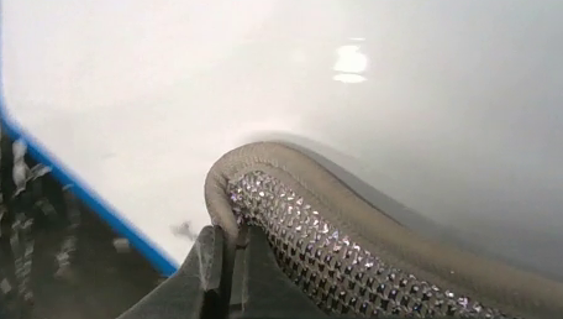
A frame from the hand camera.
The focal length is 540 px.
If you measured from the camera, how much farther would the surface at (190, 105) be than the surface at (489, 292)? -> Close to 64 mm.
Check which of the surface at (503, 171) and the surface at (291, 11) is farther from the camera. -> The surface at (291, 11) is further away.
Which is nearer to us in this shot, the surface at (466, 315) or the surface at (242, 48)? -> The surface at (466, 315) sits closer.
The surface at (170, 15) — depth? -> The surface at (170, 15) sits about 169 mm away.
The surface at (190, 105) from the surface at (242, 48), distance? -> ~30 mm
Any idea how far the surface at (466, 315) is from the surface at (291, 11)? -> I'd say 83 mm.
